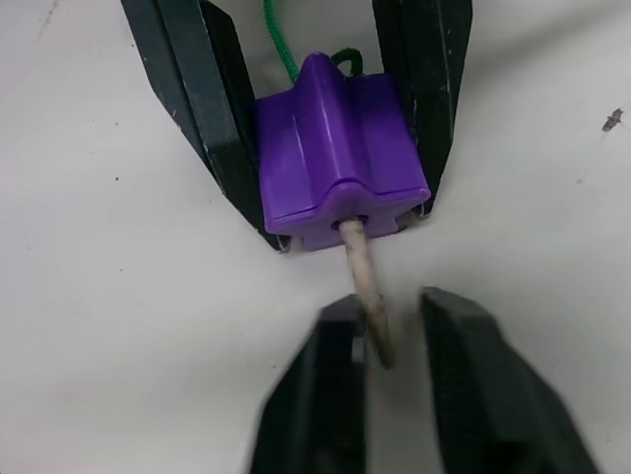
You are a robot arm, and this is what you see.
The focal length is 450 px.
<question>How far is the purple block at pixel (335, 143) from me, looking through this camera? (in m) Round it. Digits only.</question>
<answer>0.08</answer>
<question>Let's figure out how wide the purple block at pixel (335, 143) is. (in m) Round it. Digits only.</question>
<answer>0.03</answer>
